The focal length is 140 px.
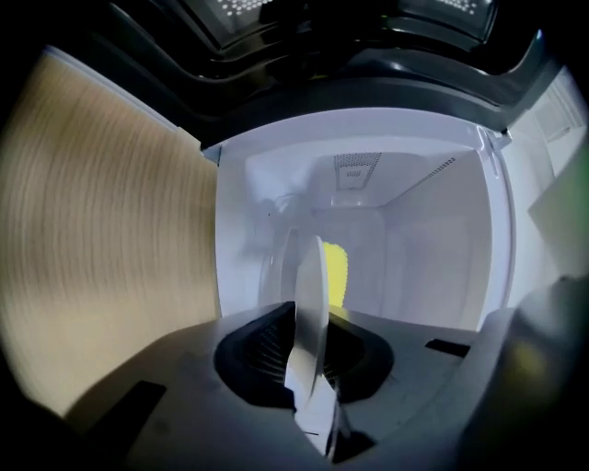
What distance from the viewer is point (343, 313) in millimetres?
81

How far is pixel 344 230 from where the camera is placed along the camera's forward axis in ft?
0.98

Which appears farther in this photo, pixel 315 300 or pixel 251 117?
pixel 315 300

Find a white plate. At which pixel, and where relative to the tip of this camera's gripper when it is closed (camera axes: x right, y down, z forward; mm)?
(311, 303), offset (2, -5, -19)

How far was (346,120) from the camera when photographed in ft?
0.21

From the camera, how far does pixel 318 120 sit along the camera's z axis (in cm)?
6.6

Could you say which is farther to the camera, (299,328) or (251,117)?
(299,328)

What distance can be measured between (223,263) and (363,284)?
0.30 meters

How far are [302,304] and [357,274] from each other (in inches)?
9.65

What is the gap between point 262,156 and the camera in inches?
3.64

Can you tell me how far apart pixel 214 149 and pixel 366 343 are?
156mm

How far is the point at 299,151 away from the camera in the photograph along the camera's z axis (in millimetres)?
88

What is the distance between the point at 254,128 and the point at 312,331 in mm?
139

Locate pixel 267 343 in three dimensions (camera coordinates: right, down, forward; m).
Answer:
(-0.018, 0.068, 0.072)

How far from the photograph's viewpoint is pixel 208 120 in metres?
0.06

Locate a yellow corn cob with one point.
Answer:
(337, 271)

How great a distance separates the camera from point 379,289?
11.18 inches

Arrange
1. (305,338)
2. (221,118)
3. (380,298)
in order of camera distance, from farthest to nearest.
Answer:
(380,298) → (305,338) → (221,118)

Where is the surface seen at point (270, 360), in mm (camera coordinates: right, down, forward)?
(-18, 85, 74)
